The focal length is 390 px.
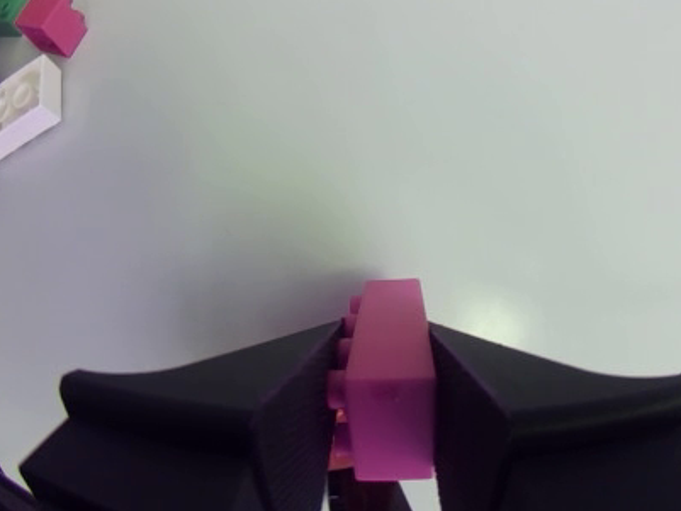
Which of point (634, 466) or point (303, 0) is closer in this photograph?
point (634, 466)

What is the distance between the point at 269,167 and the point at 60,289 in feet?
0.371

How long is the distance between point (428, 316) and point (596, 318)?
8.8 cm

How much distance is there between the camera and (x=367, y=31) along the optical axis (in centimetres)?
15.7

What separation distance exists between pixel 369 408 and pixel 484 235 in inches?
3.74

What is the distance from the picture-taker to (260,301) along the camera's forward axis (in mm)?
148

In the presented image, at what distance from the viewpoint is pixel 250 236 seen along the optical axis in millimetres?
149

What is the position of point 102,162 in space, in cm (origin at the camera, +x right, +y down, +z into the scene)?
(-10.8, -3.9, 14.7)

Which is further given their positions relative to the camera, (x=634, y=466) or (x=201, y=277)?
(x=201, y=277)

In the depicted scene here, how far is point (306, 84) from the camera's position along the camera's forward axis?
0.506ft

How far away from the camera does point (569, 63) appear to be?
0.164 m

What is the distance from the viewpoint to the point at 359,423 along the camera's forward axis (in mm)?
94

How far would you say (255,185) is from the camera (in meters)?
0.151

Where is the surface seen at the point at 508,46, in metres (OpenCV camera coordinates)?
(0.083, -0.106, 0.162)

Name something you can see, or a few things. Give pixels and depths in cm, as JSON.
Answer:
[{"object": "red-pink brick", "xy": [389, 365], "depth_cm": 9.5}]

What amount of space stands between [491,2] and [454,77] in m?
0.060

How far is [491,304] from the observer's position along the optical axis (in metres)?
0.153
